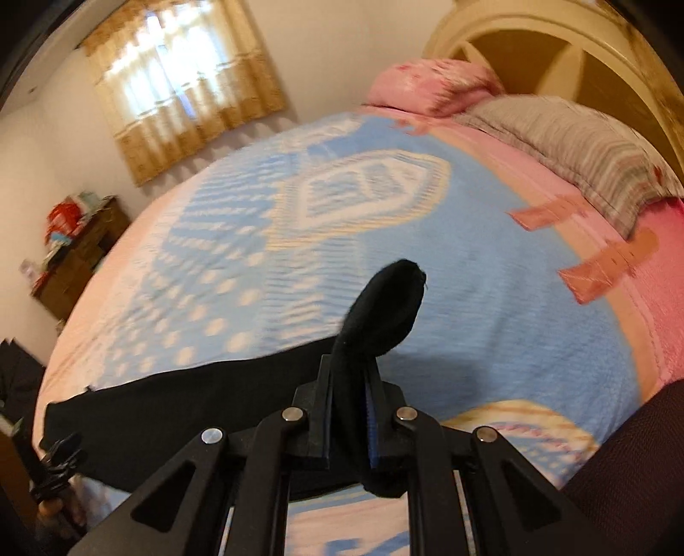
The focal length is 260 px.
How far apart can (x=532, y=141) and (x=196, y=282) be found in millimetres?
710

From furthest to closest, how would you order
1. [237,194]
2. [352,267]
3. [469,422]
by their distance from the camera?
[237,194] → [352,267] → [469,422]

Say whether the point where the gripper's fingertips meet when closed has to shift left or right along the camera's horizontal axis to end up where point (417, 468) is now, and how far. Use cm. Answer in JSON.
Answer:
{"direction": "right", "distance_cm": 1.7}

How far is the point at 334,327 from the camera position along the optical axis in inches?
10.20

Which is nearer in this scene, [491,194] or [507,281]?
[507,281]

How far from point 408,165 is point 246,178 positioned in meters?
0.51

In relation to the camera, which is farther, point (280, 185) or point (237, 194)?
point (237, 194)

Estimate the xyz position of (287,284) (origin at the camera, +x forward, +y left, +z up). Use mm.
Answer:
(323, 71, 14)

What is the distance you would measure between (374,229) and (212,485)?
1.118ft

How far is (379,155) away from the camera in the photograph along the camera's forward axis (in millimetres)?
531

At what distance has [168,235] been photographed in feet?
2.04

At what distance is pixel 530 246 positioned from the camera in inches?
9.80

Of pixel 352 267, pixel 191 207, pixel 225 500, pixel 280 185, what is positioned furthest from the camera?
pixel 191 207

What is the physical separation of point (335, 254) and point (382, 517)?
294 millimetres

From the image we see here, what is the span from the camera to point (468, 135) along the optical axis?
506mm

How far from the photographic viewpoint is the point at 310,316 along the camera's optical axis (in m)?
0.28

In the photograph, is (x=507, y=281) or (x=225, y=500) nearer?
(x=225, y=500)

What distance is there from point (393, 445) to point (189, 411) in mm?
244

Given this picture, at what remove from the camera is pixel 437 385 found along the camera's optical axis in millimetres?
194

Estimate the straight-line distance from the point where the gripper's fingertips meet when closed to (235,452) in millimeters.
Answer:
76

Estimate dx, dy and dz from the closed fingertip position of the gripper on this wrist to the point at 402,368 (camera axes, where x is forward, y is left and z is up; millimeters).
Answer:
(83, -48, -25)

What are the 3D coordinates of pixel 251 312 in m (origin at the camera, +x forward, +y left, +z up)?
(0.309, 0.114, -0.021)

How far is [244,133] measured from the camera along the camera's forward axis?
1.75 meters

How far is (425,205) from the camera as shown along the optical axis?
35.6 cm

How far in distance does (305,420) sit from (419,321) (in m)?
0.18

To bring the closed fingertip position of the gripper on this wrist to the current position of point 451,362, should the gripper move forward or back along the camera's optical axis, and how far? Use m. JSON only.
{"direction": "forward", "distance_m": 0.073}

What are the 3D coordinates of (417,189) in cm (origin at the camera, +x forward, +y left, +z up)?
(39.4, -12.0, 17.3)
